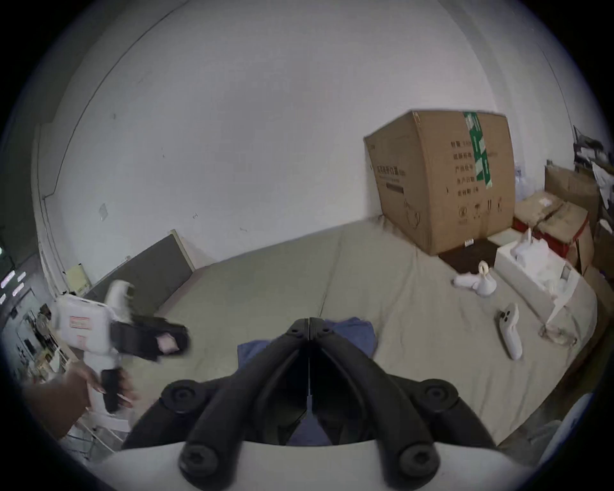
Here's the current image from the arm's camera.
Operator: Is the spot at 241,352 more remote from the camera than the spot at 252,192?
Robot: nope
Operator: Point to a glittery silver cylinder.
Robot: not found
